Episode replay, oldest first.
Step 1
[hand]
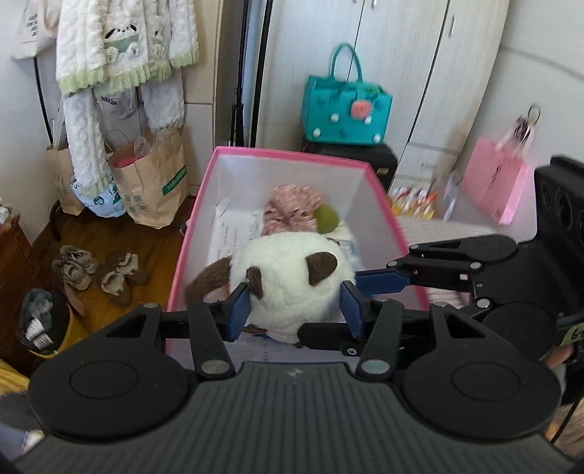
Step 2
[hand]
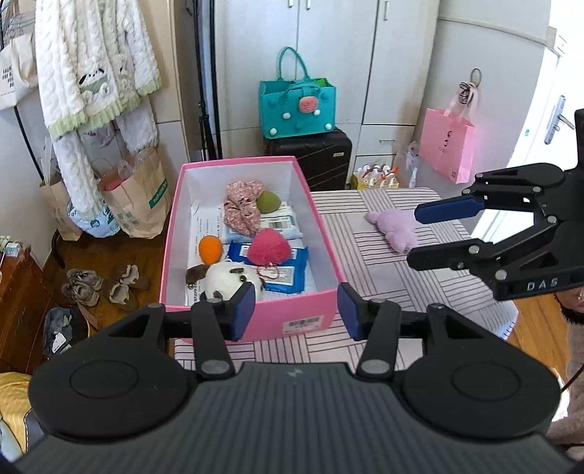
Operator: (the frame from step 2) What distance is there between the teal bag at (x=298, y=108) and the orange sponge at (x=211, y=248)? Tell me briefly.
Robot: ~74.3 centimetres
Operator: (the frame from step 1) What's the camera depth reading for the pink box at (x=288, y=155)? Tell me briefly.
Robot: About 33.9 centimetres.
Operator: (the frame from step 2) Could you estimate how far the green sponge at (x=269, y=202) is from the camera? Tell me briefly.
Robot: The depth is 48.6 centimetres.
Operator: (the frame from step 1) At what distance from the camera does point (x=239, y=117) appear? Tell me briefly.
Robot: It's roughly 118.5 centimetres from the lens.
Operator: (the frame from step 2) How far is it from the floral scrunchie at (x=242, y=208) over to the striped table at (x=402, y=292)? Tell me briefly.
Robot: It comes to 29.4 centimetres.
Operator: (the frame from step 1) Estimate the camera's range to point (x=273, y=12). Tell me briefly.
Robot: 72.8 centimetres or so.
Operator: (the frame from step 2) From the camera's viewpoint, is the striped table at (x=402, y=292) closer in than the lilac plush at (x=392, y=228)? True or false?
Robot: True
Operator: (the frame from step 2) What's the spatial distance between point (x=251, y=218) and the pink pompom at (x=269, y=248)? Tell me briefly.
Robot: Best guess: 5.7 centimetres.
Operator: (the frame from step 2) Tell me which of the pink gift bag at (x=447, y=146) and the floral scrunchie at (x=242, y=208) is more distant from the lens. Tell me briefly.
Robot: the pink gift bag
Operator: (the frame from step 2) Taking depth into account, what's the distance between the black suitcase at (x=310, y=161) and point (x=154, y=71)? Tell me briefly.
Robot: Looks like 75.1 centimetres.
